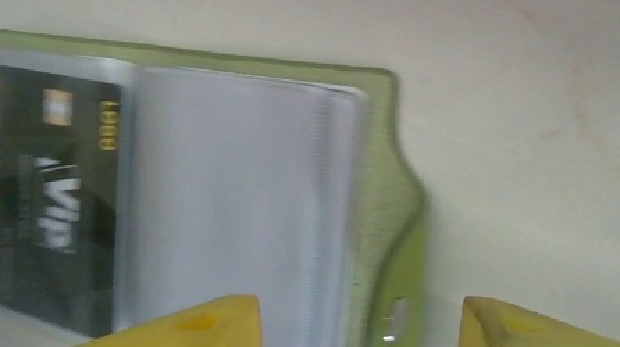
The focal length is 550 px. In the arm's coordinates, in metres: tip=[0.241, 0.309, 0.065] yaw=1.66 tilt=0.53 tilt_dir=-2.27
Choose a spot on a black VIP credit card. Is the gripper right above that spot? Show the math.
Black VIP credit card: at (57, 124)
Going straight down, the gripper lands at: (436, 238)
Gap right in the image ≈ -0.126 m
Gap up in the image ≈ 0.025 m
Image right, in the arm's axes = (cos(yaw), sin(yaw)) = (cos(1.66), sin(1.66)) = (-0.089, 0.996)
Image up, in the arm's axes = (-sin(yaw), cos(yaw)) = (-0.996, -0.089)
Move = gap right · image right + gap up · image up = -0.126 · (-0.089, 0.996) + 0.025 · (-0.996, -0.089) = (-0.014, -0.128) m
Goal = tip + move = (0.241, 0.309) + (-0.014, -0.128) = (0.227, 0.181) m
Distance to move = √((-0.014)² + (-0.128)²) = 0.129 m
Lined up (within 0.02 m)? 0.129 ≥ 0.02, so no
